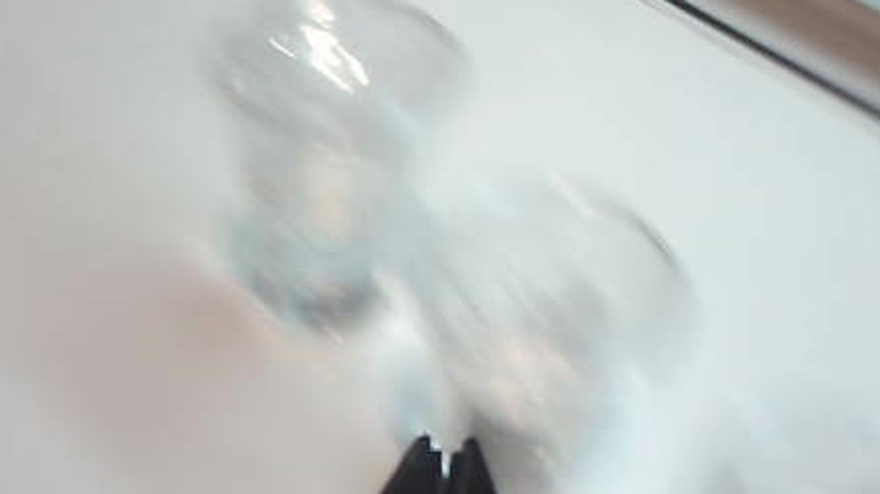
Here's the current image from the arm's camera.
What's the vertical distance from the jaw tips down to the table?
About 26.9 cm

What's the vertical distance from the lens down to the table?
About 35.9 cm

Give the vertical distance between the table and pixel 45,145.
About 0.0 cm

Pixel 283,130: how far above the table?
About 13.5 cm

